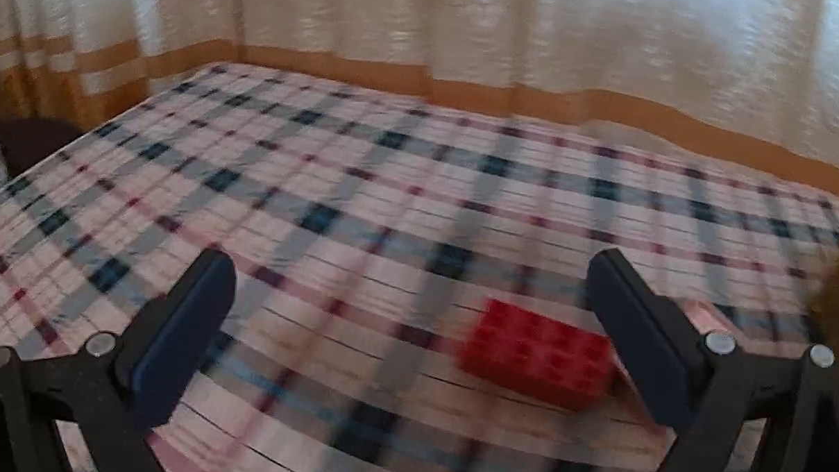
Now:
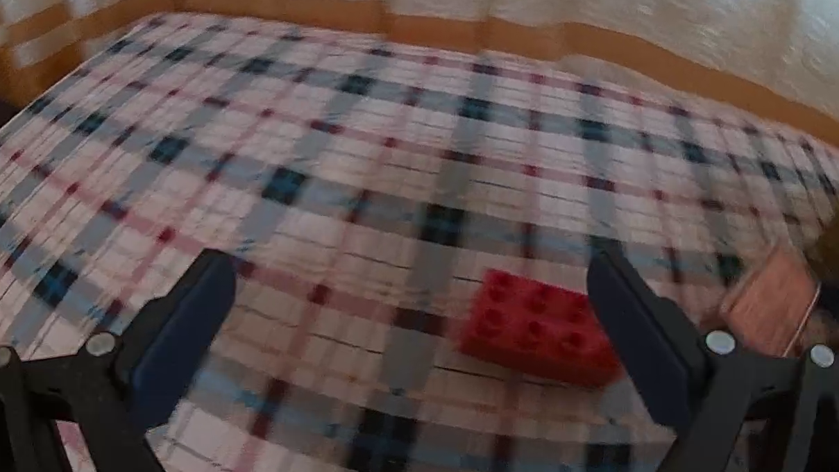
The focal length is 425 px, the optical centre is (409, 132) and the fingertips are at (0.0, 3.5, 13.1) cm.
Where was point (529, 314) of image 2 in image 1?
[519, 337]
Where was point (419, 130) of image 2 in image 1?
[443, 182]
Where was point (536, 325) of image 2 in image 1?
[525, 346]
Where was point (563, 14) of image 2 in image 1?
[587, 81]
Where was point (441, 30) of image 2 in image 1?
[475, 95]
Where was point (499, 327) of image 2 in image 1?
[491, 344]
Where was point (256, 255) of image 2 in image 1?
[287, 270]
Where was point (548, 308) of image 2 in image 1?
[538, 334]
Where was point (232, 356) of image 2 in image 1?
[254, 347]
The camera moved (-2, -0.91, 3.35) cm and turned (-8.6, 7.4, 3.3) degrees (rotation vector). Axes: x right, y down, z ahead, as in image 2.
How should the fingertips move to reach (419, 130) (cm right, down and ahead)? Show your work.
Same point in image 1: (443, 182)
Lens distortion: small
Without the rotation = (443, 182) rotated by (8.6, -7.4, -3.3) degrees = (389, 117)
Parallax in x = 389 − 419 = -30 px
Pixels from centre = 389 − 409 = -20 px
Depth = (focal length × move right − pixels from centre × move ahead) ÷ parallax = (425 × (-2) − (-20) × 3.35) ÷ (-30) = (-850 − (-67)) ÷ (-30) = -783 ÷ (-30) = 26.1 cm
Right of the camera = (x − centre x) × depth ÷ focal length = (419 − 409) × 26.1 ÷ 425 = 0.6 cm
Down from the camera = (y − centre y) × depth ÷ focal length = (130 − 132) × 26.1 ÷ 425 = -0.1 cm
From the fingertips = (right, down, depth) − fingertips = (0.6, -0.1, 26.1) − (0.0, 3.5, 13.1) = (0.6, -3.6, 13.0) cm
If I closed now, would that point be between the fingertips? no
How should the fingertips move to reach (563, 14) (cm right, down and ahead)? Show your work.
Same point in image 1: (587, 81)
Lens distortion: small
Without the rotation = (587, 81) rotated by (8.6, -7.4, -3.3) degrees = (525, 10)
Parallax in x = 525 − 563 = -38 px
Pixels from centre = 525 − 409 = 116 px
Depth = (focal length × move right − pixels from centre × move ahead) ÷ parallax = (425 × (-2) − 116 × 3.35) ÷ (-38) = (-850 − 388.6) ÷ (-38) = -1238.6 ÷ (-38) = 32.6 cm
Right of the camera ≈ 12.7 cm
Down from the camera ≈ -9.8 cm
From the fingertips = (right, down, depth) − fingertips = (12.7, -9.8, 32.6) − (0.0, 3.5, 13.1) = (12.7, -13.3, 19.5) cm
If I closed now, would that point be between the fingertips? no
